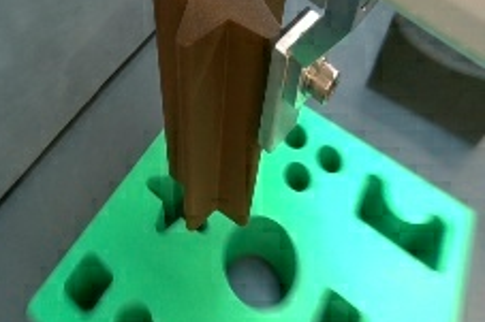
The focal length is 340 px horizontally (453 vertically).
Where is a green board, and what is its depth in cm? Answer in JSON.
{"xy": [368, 259], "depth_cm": 23.4}
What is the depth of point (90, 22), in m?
0.37
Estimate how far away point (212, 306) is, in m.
0.22
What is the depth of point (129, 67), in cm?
39.5
